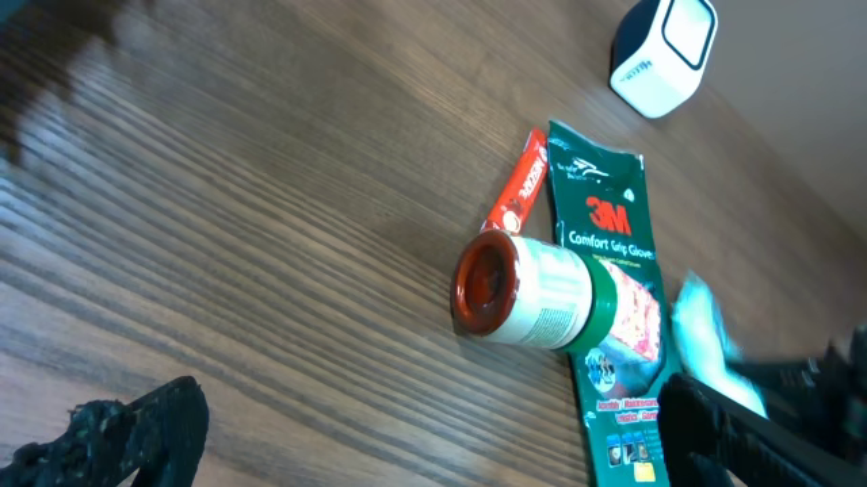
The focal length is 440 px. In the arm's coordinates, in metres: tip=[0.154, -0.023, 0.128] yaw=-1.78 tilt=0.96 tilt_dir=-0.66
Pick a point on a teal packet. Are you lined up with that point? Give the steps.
Teal packet: at (603, 229)
Spot straight below the gripper: (274, 407)
Gap right in the image: about 0.248 m
Gap up in the image: about 0.146 m
Image right, in the arm's axes = (cos(yaw), sin(yaw)) = (cos(-1.78), sin(-1.78)) = (-0.208, -0.978)
Image up, in the arm's axes = (-sin(yaw), cos(yaw)) = (0.978, -0.208)
Move = gap right * image right + gap up * image up = 0.248 * (-0.208, -0.978) + 0.146 * (0.978, -0.208) = (0.091, -0.273) m
Target = tip + move = (0.154, -0.023) + (0.091, -0.273) = (0.245, -0.296) m
Length of the move = sqrt(0.091^2 + (-0.273)^2) = 0.288 m
Lined up (within 0.02 m)? 0.288 >= 0.02, so no
